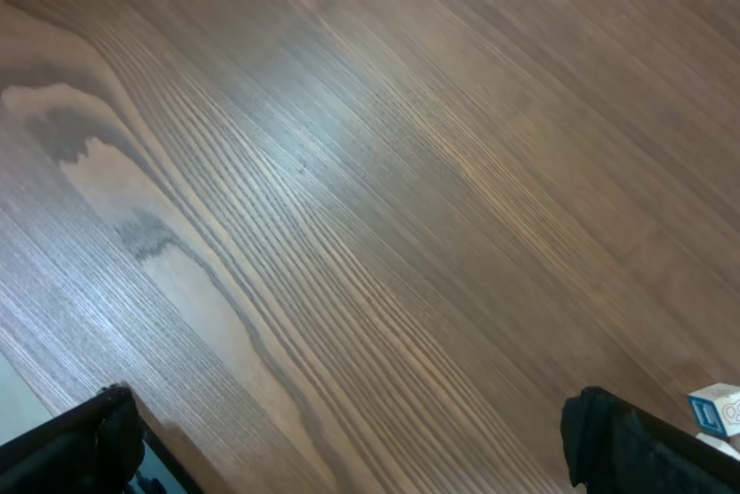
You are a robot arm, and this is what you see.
How far are the pincers' tips from the pale cube at (722, 403), in centimetres? 40.2 cm
